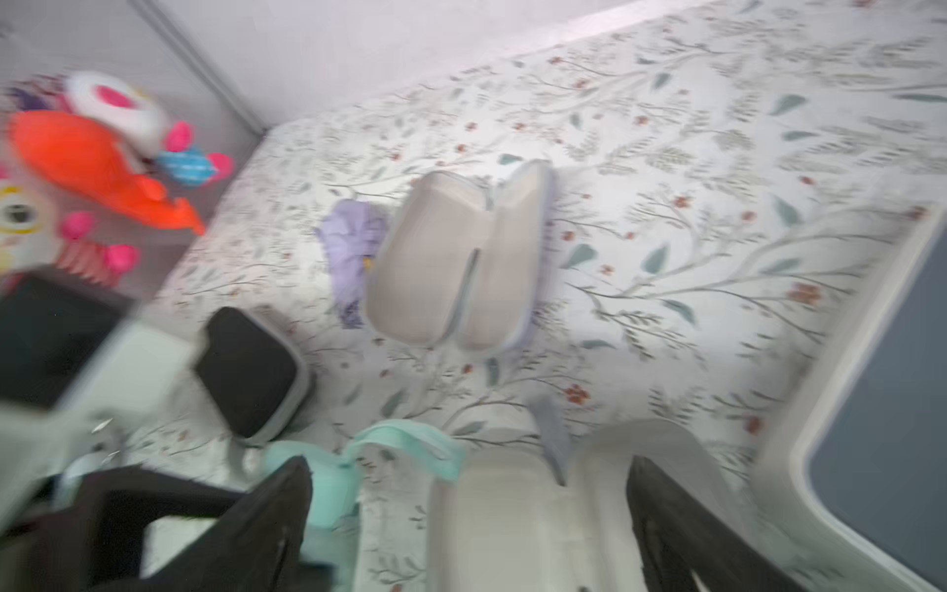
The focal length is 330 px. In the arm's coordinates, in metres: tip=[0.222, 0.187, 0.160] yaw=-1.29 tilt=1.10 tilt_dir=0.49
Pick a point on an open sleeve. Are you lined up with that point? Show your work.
Open sleeve: pixel (528, 512)
Where the gripper would land, going straight down: (562, 508)
Gap right in the picture ≈ -0.021 m
Gap up in the picture ≈ -0.002 m
Picture right, in the arm's axes = (cos(yaw), sin(yaw)) = (cos(-1.29), sin(-1.29)) = (0.277, -0.961)
Picture up, in the arm's axes = (-sin(yaw), cos(yaw)) = (0.961, 0.277)
Move = gap right × picture right + gap up × picture up = -0.021 × (0.277, -0.961) + (-0.002) × (0.961, 0.277) = (-0.008, 0.020) m
Target = tip + move = (0.222, 0.187) + (-0.008, 0.020) = (0.214, 0.207) m
Length of the move = √((-0.008)² + 0.020²) = 0.022 m
Lined up (within 0.02 m)? 0.022 ≥ 0.02, so no
